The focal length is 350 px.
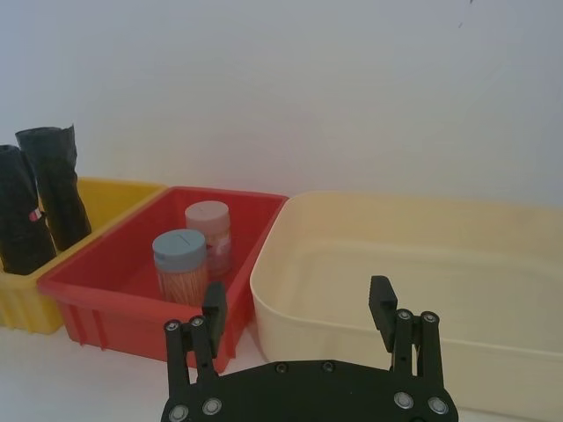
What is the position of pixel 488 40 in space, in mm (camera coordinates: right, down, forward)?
(215, -178, 358)

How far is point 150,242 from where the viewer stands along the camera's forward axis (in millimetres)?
446

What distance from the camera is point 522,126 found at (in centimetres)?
38.6

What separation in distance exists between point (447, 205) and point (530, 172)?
0.10 meters

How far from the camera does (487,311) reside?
1.163 ft

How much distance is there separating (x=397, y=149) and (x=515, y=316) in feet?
0.75

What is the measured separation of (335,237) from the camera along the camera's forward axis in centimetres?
46.8

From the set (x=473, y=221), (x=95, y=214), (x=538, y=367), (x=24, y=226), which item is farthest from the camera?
(x=95, y=214)

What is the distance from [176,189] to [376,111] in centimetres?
29.1

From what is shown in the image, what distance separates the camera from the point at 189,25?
1.489 ft

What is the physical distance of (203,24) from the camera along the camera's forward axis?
1.467ft

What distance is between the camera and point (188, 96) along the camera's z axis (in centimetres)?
50.5

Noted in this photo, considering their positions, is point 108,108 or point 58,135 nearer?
point 58,135

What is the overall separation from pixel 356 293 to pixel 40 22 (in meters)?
0.59

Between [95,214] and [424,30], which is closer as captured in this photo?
[424,30]

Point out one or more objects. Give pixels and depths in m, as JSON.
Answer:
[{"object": "cream tub", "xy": [397, 256], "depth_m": 0.441}]

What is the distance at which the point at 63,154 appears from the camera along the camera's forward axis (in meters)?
0.39

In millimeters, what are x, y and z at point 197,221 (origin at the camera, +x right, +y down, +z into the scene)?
(-93, 11, 375)
